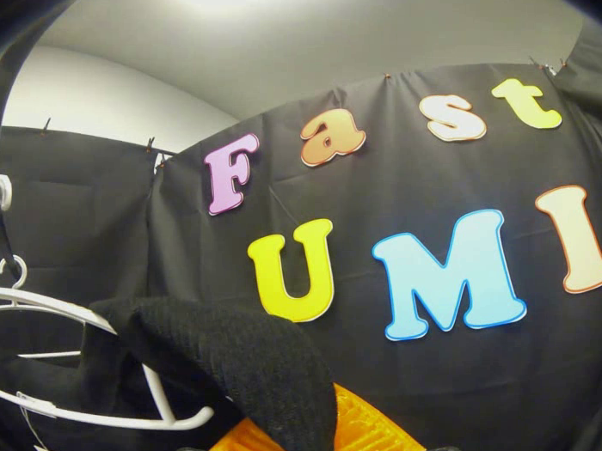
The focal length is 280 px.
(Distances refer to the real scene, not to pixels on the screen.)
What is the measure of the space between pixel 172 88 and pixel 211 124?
2.506 ft

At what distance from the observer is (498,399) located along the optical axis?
366 mm

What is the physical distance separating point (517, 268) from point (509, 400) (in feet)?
1.152

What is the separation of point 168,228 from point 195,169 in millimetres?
313

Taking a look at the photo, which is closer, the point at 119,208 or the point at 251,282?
the point at 251,282

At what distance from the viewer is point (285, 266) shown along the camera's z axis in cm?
76.2

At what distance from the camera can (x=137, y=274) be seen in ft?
3.464

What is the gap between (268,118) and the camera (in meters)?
1.058

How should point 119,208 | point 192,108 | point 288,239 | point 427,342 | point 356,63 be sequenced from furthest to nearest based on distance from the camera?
1. point 192,108
2. point 356,63
3. point 119,208
4. point 288,239
5. point 427,342

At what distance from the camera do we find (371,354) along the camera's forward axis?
1.824ft

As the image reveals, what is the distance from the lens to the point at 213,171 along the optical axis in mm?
1074

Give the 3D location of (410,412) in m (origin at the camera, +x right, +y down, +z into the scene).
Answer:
(0.250, 0.478, 0.450)

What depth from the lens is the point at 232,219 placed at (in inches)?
36.88

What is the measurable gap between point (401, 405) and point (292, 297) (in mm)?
426

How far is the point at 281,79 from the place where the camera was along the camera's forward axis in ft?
8.533

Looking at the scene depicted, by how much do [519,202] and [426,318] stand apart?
0.397m

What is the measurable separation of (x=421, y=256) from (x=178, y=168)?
3.750 ft

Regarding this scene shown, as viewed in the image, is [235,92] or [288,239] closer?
[288,239]

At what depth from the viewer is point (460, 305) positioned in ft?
1.656

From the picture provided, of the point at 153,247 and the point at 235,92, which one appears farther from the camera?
the point at 235,92

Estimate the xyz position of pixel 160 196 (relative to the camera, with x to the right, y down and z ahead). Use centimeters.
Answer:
(-68.4, -18.3, 121.4)

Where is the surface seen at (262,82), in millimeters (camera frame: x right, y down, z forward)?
(-442, -1828, 2672)

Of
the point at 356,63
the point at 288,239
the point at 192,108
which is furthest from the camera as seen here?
the point at 192,108
